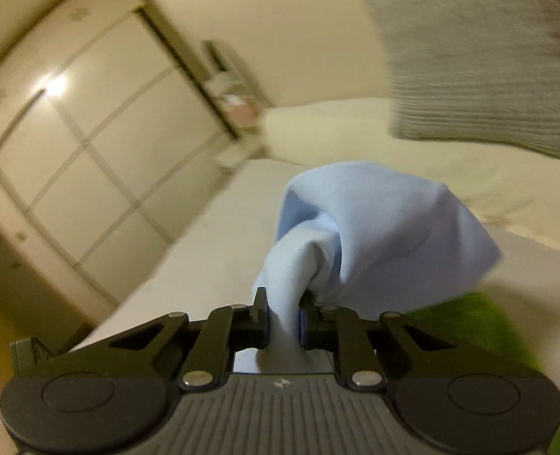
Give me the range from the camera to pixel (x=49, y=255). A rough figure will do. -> I'd say 1.7 metres.
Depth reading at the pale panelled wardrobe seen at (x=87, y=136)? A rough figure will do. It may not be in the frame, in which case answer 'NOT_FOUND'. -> I'd estimate 1.7 metres.
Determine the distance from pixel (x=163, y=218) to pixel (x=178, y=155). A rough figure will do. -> It's about 0.5 metres.
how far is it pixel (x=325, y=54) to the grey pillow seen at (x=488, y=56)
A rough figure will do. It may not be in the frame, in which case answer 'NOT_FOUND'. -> Somewhere around 0.6 metres.
